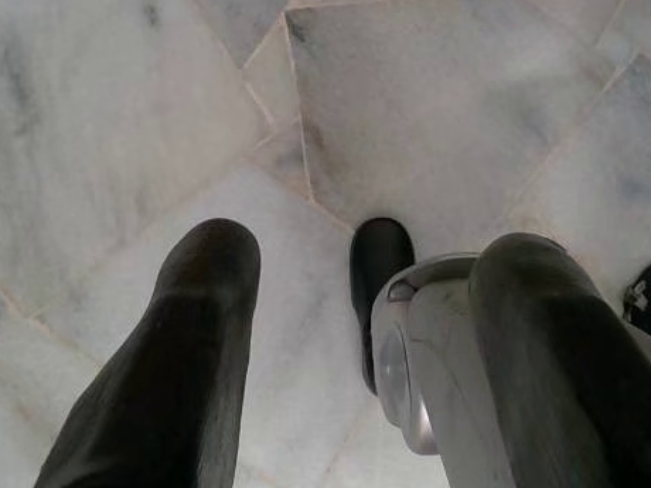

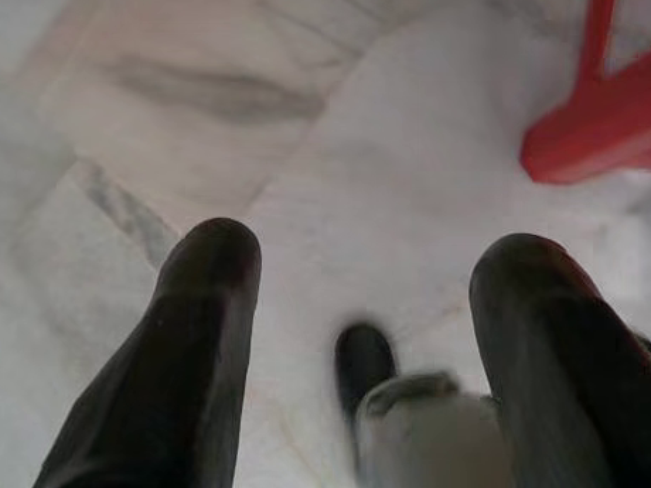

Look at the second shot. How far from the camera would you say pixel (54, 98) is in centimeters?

around 66.4cm

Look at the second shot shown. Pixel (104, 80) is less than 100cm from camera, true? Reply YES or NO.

YES

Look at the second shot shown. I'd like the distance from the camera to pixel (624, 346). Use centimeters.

around 7.1cm

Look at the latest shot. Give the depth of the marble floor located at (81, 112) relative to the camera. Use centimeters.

around 66.4cm

